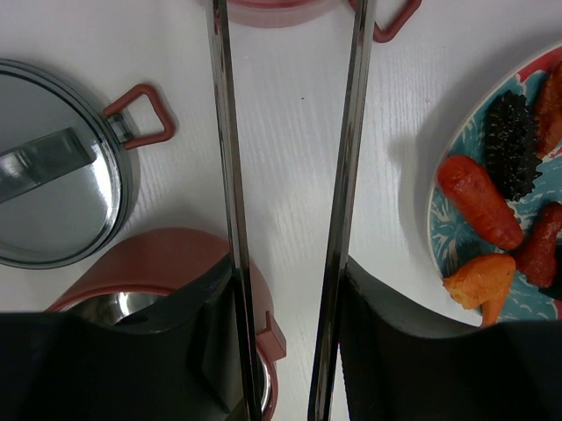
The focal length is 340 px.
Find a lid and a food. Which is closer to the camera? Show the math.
Lid: pixel (65, 177), depth ≈ 22.7 cm
Food: pixel (463, 180), depth ≈ 19.9 cm
Compare the depths: 19.9 < 22.7
Closer: food
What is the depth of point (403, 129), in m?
0.239
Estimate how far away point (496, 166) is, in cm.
22.4
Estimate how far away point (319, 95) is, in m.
0.229
